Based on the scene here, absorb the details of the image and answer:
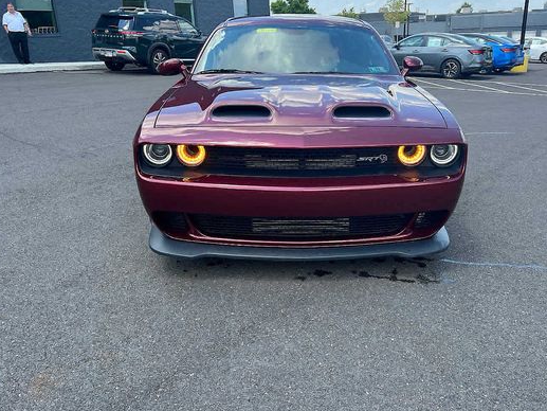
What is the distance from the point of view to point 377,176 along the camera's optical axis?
8.55 feet

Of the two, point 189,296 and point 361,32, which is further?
point 361,32

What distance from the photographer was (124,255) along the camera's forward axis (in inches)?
130

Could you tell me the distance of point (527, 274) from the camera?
9.80 ft

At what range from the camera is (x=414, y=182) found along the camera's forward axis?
2.62 meters

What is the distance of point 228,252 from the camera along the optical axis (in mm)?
2746

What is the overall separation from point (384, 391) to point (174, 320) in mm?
1091

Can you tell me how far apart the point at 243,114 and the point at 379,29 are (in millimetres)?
81053

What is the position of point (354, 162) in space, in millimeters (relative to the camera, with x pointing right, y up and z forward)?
(414, 217, 2587)

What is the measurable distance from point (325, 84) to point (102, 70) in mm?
15716

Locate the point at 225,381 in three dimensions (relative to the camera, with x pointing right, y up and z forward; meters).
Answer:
(-0.19, -0.72, 2.08)

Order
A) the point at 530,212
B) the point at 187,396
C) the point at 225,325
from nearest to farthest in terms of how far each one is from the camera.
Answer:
the point at 187,396 → the point at 225,325 → the point at 530,212

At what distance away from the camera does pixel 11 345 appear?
7.70 feet

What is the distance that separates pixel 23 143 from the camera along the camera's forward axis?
640 centimetres

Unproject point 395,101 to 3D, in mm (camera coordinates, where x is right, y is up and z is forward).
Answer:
(700, 599, 2929)

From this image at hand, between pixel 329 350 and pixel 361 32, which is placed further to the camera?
pixel 361 32

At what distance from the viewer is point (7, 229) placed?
12.3ft

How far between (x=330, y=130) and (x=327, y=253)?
65cm

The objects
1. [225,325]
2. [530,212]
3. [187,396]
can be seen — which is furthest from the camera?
[530,212]

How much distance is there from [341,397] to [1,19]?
1865cm

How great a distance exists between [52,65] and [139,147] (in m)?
16.6

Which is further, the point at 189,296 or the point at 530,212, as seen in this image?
the point at 530,212

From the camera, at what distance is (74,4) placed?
1882cm
